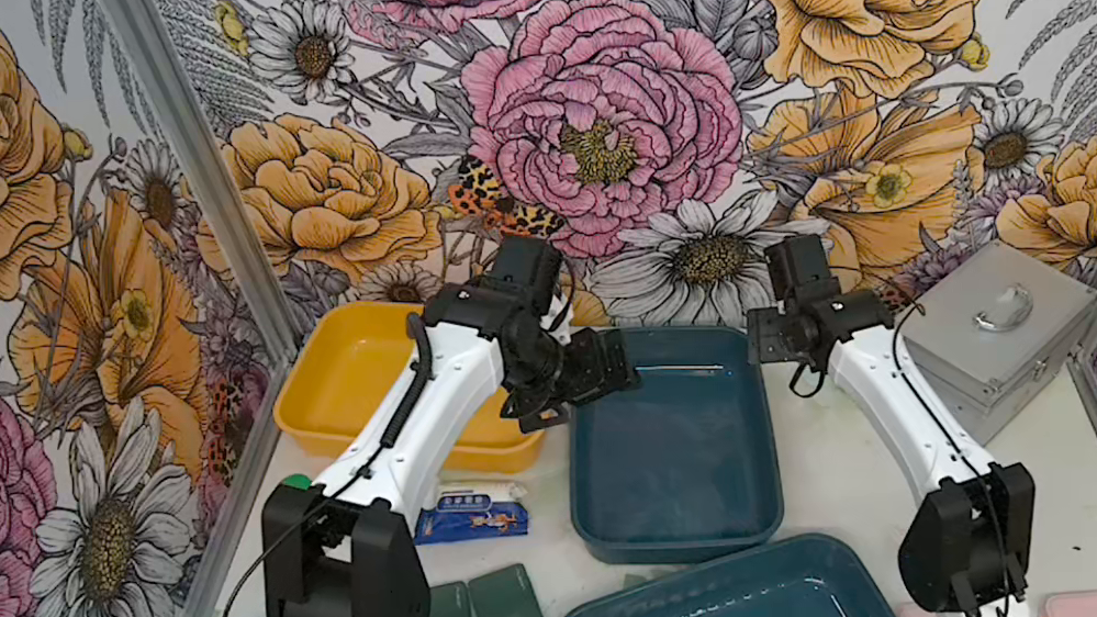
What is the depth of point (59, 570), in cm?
79.7
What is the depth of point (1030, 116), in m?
1.01
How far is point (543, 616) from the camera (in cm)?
93.5
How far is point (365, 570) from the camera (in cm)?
52.8
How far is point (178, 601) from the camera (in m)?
1.00
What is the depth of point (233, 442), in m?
1.13
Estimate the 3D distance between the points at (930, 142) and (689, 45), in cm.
32.7
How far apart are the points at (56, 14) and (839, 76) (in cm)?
80.6
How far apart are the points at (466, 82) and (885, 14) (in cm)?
48.1
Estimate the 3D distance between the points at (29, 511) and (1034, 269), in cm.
116.8
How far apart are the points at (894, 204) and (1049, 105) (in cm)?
21.0
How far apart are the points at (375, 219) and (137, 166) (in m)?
0.28
